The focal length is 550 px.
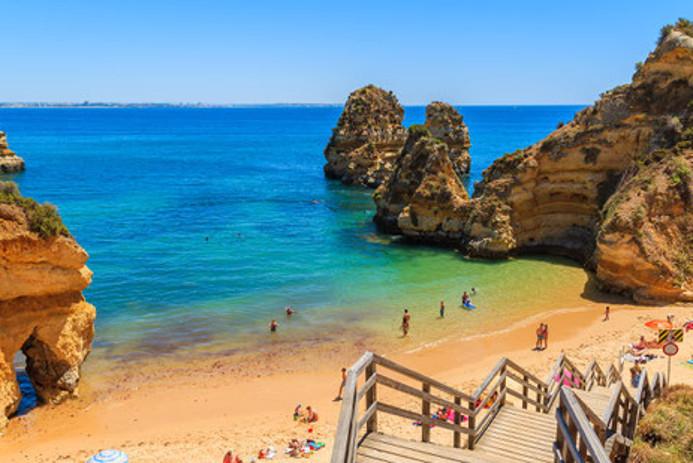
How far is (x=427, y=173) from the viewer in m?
40.1

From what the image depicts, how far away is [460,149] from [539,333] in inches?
2169

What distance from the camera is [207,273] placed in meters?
34.2

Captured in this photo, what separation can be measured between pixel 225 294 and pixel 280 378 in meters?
10.3

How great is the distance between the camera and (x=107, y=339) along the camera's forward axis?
79.7 feet

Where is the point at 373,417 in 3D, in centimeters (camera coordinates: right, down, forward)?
(32, 219, 637)

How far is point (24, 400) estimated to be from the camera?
19.3m

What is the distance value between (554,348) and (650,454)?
16.0 metres

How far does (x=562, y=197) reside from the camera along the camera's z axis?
36.9 meters

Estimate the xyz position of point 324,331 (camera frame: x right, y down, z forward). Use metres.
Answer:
(-1.05, 4.76, 25.78)

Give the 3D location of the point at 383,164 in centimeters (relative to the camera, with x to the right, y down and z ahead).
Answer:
(503, -895, 7290)

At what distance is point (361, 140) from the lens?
72.7 meters

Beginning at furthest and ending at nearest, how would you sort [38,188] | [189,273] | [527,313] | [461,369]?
1. [38,188]
2. [189,273]
3. [527,313]
4. [461,369]

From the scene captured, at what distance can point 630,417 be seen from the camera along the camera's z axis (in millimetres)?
9419

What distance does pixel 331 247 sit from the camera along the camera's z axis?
41338 millimetres

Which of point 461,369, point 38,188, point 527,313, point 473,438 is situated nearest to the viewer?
point 473,438

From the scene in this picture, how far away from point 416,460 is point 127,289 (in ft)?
92.2

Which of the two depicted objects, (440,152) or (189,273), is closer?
(189,273)

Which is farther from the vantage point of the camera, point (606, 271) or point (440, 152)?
point (440, 152)

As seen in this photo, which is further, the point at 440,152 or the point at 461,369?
the point at 440,152

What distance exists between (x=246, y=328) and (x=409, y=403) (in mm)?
9526

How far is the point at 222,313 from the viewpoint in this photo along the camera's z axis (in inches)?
1087

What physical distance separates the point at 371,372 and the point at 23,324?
16.1m
